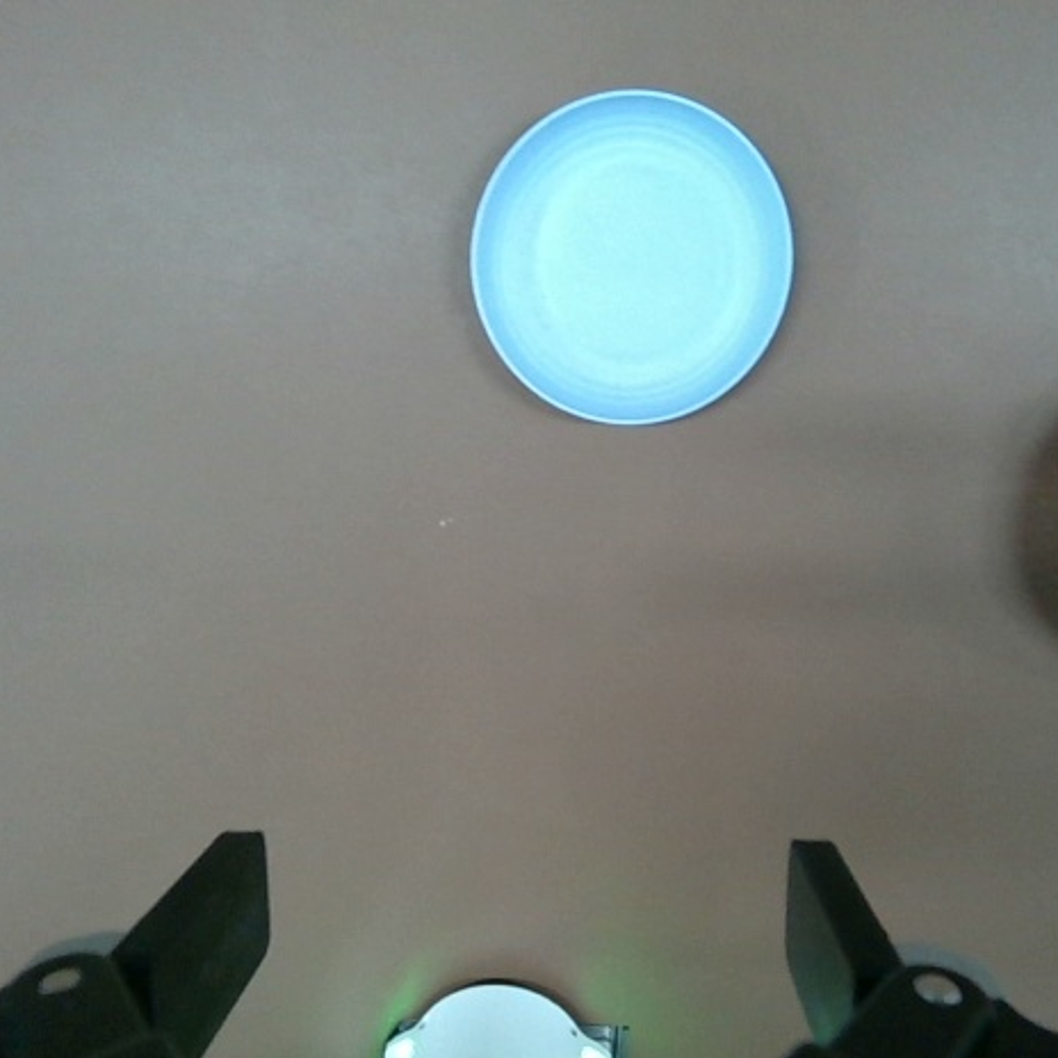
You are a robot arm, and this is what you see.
The true width of the blue plate is 0.198 meters.
The camera sees the blue plate at a depth of 0.562 meters.
